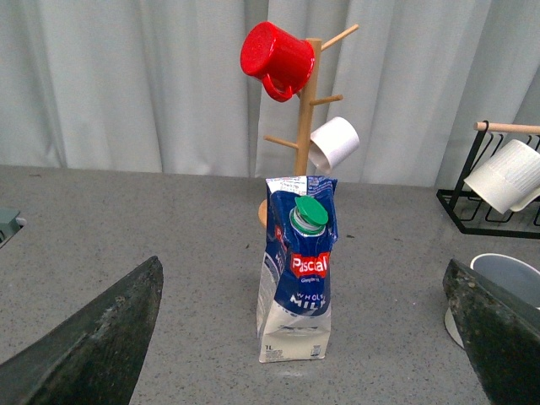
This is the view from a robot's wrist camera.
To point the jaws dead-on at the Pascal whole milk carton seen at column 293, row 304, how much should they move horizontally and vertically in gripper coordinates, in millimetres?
10 mm to the right / 151 mm down

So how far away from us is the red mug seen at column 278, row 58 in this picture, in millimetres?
399 mm

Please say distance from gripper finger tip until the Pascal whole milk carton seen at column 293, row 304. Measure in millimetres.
201 mm

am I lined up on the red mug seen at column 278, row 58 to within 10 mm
no

